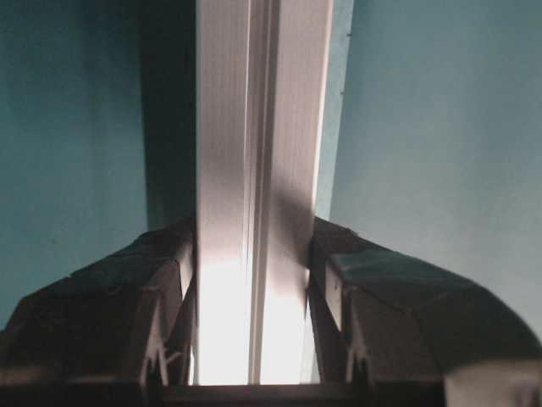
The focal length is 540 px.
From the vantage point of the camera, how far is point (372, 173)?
199 mm

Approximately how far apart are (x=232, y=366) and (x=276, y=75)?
0.078 metres

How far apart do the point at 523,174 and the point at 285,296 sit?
0.114m

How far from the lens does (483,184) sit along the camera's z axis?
20.1 centimetres

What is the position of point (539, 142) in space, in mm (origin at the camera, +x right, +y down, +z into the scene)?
(101, -21, 194)

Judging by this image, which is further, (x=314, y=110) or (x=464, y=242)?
(x=464, y=242)

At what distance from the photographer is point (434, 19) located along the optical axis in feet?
0.583

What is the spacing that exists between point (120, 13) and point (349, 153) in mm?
92

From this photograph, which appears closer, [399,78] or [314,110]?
[314,110]

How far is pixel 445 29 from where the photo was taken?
179 millimetres

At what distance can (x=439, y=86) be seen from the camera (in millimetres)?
187

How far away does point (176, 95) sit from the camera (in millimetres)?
186

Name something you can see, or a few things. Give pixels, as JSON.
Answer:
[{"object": "rail", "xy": [257, 169]}]

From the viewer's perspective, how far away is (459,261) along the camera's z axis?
0.213m

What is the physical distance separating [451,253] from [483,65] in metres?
0.073

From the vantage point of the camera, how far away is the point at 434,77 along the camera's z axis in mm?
185

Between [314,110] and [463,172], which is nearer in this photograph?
[314,110]

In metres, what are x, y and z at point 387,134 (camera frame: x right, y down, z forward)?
(0.045, -0.023, 0.193)
